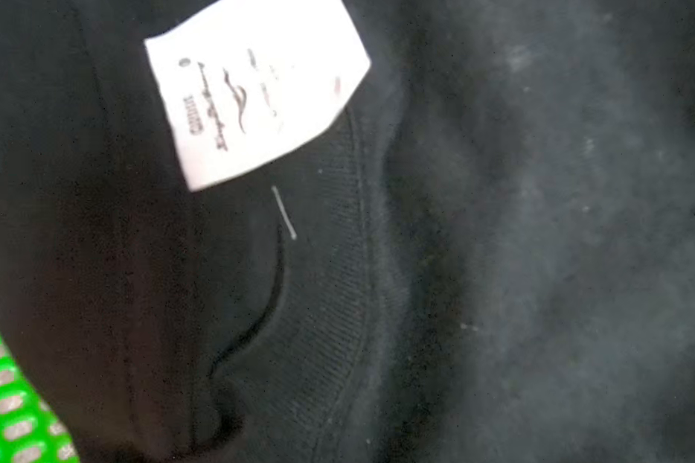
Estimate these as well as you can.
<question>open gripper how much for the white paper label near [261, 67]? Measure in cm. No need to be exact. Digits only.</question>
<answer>5</answer>
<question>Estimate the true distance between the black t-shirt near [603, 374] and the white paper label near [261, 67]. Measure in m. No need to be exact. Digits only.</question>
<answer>0.09</answer>
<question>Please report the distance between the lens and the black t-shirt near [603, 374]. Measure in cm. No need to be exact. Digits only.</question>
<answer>9</answer>
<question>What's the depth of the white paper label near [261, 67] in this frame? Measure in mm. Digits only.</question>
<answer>114</answer>
